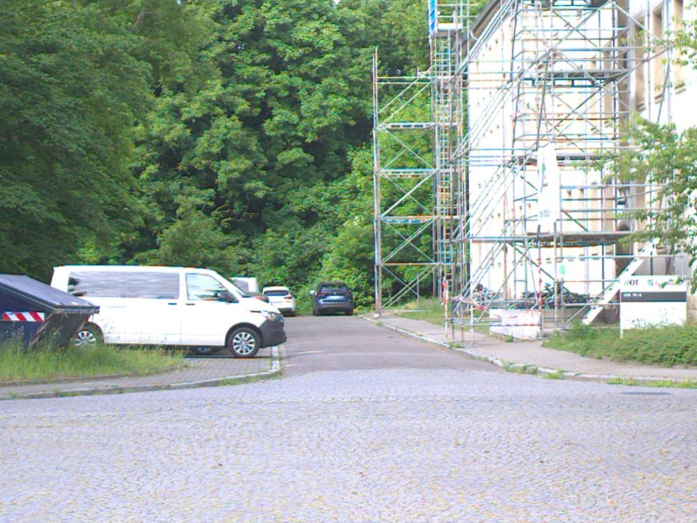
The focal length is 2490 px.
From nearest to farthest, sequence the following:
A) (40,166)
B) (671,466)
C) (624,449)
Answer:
1. (671,466)
2. (624,449)
3. (40,166)

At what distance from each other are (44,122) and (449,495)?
56698mm

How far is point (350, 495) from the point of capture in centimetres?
1719

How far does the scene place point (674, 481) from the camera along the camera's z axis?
18.3m

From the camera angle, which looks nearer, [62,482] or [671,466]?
[62,482]

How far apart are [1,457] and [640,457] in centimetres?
541

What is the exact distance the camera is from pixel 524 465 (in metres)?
20.0

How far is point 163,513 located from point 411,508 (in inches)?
64.5

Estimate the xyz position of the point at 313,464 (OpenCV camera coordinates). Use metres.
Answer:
(-0.28, 1.62, 20.00)

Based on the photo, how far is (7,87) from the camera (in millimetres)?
68245

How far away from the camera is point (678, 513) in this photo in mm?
16016

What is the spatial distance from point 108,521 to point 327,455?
549 cm

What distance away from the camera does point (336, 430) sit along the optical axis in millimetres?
24239

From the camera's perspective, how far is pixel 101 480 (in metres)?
18.6

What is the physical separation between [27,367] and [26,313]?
6.76 feet

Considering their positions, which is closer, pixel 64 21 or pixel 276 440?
pixel 276 440

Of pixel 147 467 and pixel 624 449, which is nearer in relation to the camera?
pixel 147 467

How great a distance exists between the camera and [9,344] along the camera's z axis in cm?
3938

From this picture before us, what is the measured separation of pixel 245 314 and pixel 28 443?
1196 inches

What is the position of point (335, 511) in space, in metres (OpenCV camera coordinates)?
(-0.08, 1.60, 16.00)

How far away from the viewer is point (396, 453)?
69.3 feet

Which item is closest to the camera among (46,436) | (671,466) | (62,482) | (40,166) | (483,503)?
(483,503)

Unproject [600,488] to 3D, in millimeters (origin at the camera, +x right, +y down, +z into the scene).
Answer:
(1789, 1603, 17723)
